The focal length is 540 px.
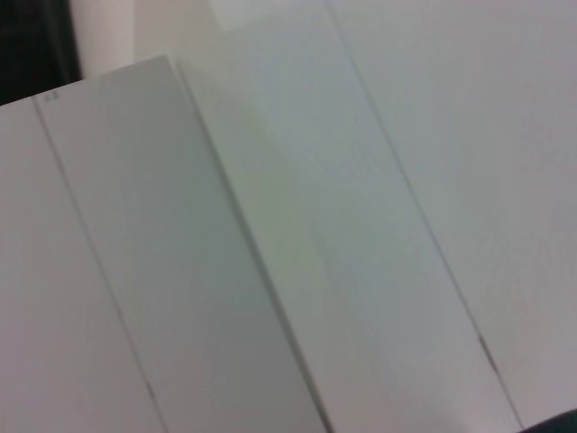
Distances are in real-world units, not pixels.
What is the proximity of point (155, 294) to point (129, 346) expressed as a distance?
141 millimetres

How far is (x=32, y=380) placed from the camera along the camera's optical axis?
1.34 metres

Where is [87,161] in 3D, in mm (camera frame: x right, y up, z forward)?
(-544, 151, 1441)

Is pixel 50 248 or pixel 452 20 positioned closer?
pixel 452 20

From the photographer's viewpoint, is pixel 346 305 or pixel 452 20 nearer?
pixel 452 20

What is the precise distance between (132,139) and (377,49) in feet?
3.25

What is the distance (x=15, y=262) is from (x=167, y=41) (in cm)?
68.1

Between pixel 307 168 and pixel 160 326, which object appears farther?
pixel 160 326

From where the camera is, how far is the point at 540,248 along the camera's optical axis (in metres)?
0.50

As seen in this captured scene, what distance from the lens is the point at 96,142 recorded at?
1451mm

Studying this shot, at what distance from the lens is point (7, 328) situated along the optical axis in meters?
1.35

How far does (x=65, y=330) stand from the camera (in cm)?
136.5

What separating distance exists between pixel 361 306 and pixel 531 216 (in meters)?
0.44

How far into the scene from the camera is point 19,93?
3820 millimetres

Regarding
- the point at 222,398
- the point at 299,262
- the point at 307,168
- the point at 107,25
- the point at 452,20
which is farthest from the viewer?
the point at 107,25

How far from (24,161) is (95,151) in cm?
17.7

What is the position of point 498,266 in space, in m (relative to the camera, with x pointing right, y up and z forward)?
(0.209, -0.049, 0.566)

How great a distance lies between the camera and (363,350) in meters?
0.96

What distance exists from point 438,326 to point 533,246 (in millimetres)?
233

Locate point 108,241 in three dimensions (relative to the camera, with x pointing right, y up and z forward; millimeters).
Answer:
(-478, -58, 1411)

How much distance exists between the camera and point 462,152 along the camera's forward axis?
1.816ft

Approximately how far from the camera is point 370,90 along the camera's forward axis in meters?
0.66

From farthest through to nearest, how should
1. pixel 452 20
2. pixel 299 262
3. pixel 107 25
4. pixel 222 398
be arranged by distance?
pixel 107 25, pixel 222 398, pixel 299 262, pixel 452 20
